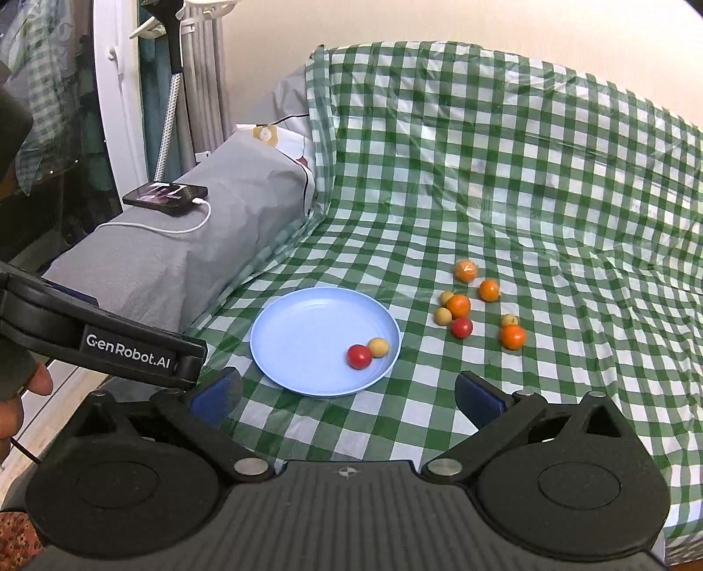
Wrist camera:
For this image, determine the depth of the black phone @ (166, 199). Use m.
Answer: Approx. 0.424 metres.
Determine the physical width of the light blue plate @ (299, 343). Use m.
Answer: Approx. 0.198 metres.
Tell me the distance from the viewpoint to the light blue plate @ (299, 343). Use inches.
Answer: Approx. 17.2 inches.
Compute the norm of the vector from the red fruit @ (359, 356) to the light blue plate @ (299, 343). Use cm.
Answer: Approx. 8.9 centimetres.
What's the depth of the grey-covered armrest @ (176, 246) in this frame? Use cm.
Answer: Approx. 39.6 centimetres.
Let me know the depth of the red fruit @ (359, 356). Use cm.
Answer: Approx. 39.9 centimetres.
